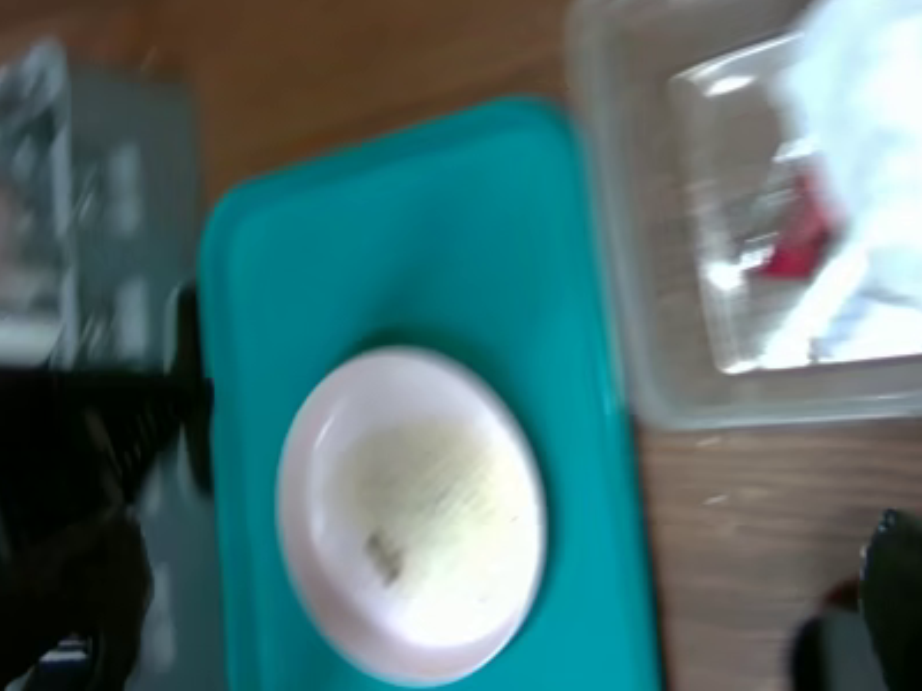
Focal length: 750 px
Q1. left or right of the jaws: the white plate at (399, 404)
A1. left

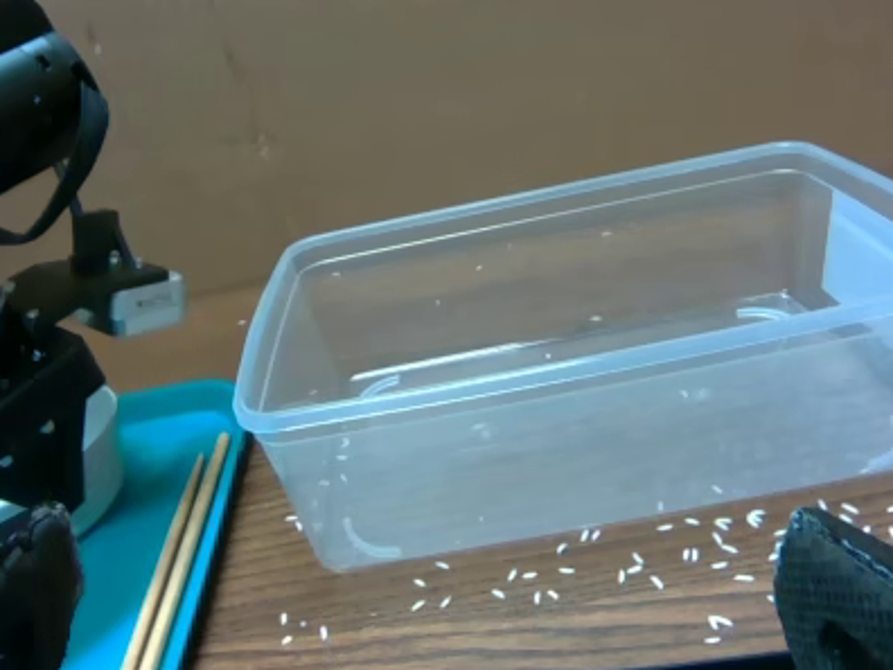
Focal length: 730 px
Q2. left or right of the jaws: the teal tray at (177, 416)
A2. left

